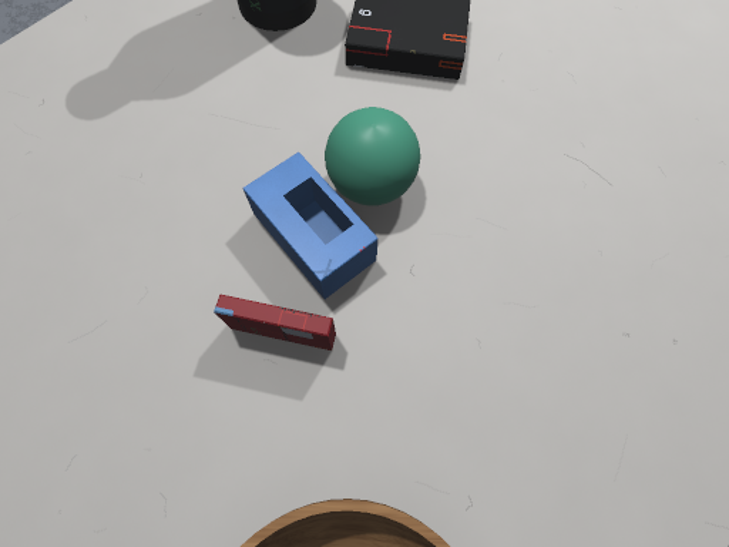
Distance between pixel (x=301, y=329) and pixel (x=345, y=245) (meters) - 0.052 m
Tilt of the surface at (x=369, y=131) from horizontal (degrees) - 8°
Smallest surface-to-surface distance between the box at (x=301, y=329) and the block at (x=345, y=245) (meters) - 0.019 m
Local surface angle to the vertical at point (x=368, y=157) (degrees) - 54°
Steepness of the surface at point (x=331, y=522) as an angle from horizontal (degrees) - 60°
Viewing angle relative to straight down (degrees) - 22°
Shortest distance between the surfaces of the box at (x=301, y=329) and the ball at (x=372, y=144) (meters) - 0.074 m
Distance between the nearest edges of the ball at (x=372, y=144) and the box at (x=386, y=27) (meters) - 0.069 m
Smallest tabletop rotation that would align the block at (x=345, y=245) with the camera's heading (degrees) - 41°
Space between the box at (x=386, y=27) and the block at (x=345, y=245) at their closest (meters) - 0.102 m
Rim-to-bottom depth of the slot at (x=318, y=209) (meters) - 0.027 m
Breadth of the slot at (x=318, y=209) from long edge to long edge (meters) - 0.020 m
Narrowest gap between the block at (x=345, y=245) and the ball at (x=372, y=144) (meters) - 0.004 m
